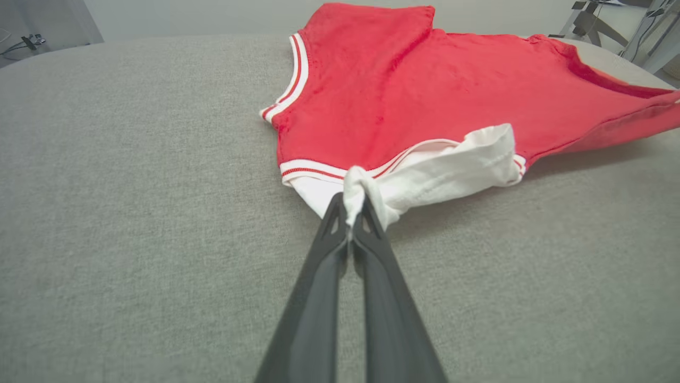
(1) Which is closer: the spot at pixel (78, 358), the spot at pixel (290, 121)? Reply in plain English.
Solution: Between the spot at pixel (78, 358) and the spot at pixel (290, 121), the one more in the foreground is the spot at pixel (78, 358).
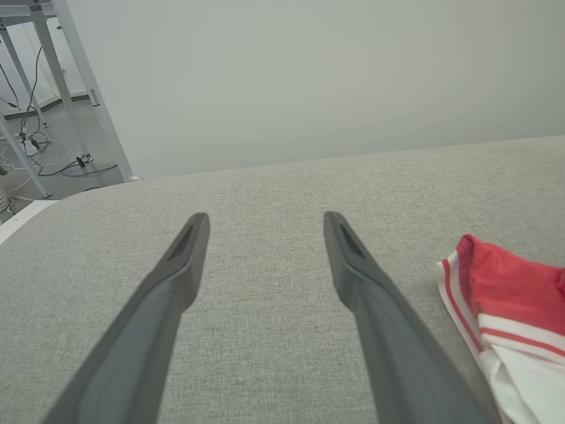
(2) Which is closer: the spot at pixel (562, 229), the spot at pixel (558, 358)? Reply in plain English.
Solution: Between the spot at pixel (562, 229) and the spot at pixel (558, 358), the one more in the foreground is the spot at pixel (558, 358).
